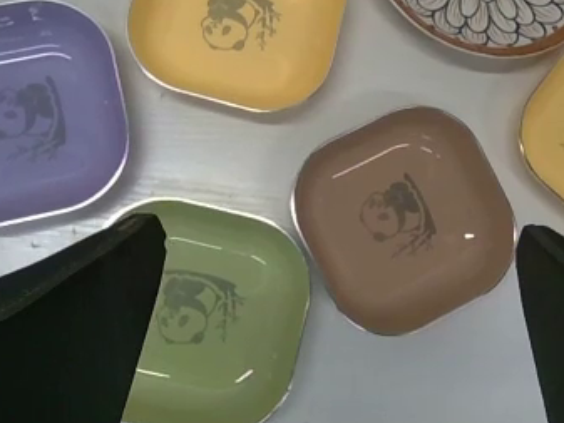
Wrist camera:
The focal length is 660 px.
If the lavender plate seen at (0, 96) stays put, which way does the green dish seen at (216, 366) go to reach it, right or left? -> Left
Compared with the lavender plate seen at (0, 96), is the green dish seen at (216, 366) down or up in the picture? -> Down
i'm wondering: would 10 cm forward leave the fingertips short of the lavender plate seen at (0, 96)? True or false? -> True
